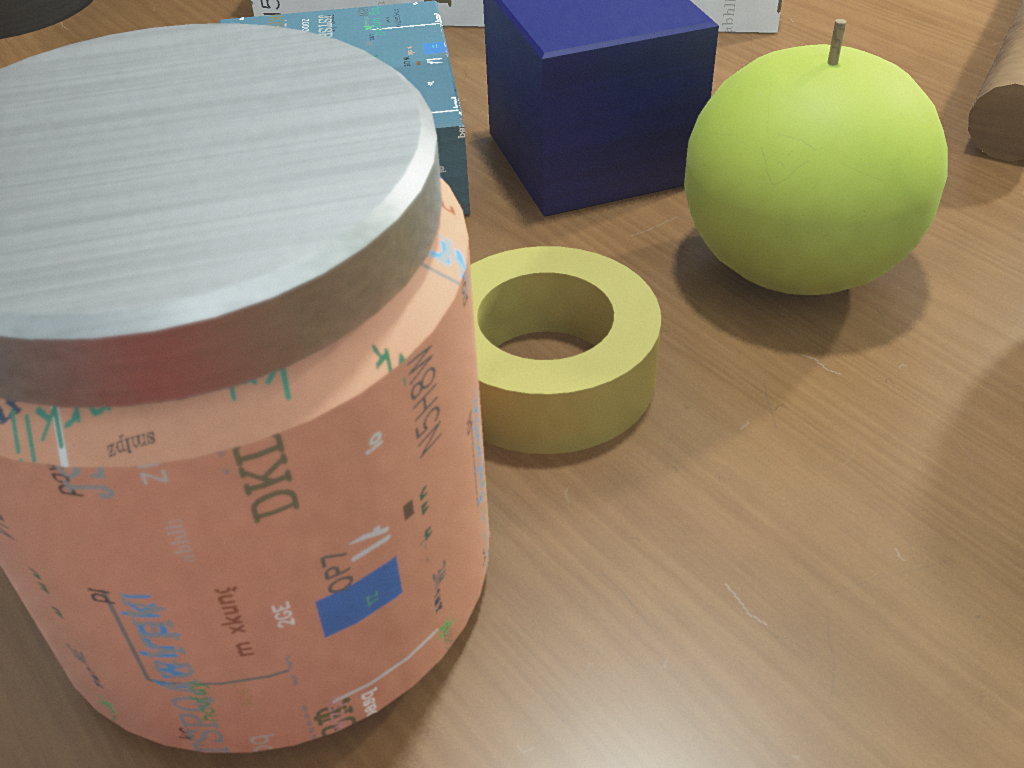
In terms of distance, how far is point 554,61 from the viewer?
0.27m

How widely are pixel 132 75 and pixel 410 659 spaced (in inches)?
4.20

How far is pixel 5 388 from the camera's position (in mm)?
127

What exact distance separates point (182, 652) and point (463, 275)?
71 millimetres

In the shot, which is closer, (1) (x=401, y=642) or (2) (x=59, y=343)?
(2) (x=59, y=343)

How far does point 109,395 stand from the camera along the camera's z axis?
0.411 feet

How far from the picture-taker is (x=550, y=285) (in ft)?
0.84

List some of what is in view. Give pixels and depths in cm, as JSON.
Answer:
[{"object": "block", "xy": [596, 94], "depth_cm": 28.2}]

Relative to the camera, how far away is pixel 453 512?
174mm

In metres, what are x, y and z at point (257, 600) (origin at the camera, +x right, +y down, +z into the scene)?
(-0.037, 0.032, 0.152)

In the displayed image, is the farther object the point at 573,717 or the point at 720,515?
the point at 720,515

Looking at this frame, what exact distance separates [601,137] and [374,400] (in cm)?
17.3

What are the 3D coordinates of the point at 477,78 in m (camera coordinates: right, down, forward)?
(-0.012, -0.108, 0.368)

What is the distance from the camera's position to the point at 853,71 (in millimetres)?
241

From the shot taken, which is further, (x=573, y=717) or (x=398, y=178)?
(x=573, y=717)

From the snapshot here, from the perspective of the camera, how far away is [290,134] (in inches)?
5.80

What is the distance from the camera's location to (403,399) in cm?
14.6

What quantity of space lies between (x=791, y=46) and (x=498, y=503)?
0.24 meters
